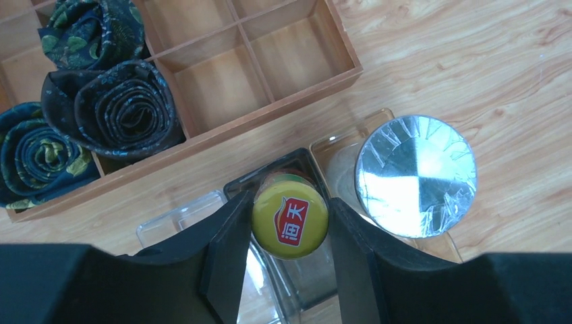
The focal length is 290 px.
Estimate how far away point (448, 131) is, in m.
0.160
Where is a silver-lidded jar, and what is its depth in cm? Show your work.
Location: (415, 174)
Edge pixels: (415, 115), (415, 238)
Span in the image = 238 - 115 = 123 px
Real span ~ 6.8 cm
Distance from the camera = focal length * real span / span in the image = 290 * 6.8 / 123 = 16.0 cm
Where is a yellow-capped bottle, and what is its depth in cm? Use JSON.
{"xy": [290, 227], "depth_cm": 12.0}
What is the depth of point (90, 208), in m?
0.305
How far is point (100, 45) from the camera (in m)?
0.243
